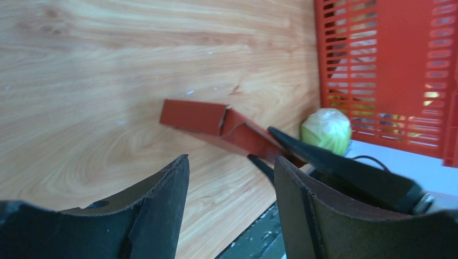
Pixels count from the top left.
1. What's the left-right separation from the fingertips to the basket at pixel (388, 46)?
Right: 0.267 metres
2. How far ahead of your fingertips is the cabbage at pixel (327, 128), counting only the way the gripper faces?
0.183 metres
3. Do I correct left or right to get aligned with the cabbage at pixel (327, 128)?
Right
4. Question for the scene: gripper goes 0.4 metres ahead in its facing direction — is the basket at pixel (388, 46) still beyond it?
Nope
